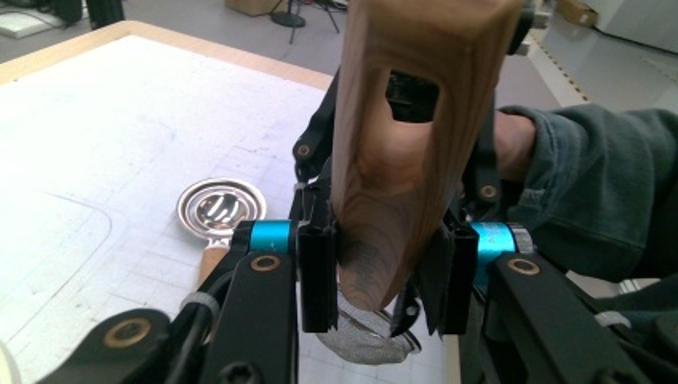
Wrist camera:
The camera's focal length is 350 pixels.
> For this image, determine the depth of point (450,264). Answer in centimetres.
approximately 7.2 centimetres
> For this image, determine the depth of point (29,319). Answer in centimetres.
approximately 21.4 centimetres
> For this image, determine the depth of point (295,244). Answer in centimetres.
approximately 8.2 centimetres
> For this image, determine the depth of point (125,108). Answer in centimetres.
approximately 39.7 centimetres
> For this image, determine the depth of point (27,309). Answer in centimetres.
approximately 21.8 centimetres
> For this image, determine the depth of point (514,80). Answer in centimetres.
approximately 280.7 centimetres
